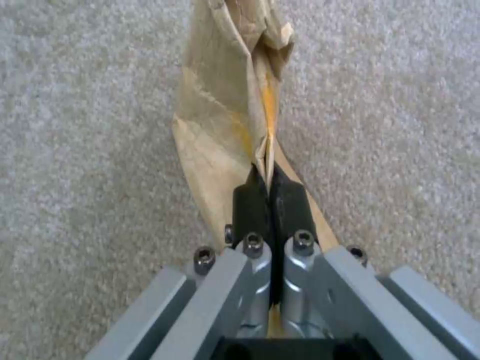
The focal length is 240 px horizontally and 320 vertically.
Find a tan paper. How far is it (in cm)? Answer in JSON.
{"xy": [217, 68], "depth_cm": 11.9}
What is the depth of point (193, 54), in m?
0.122
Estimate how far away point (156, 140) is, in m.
0.137
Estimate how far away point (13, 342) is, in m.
0.108
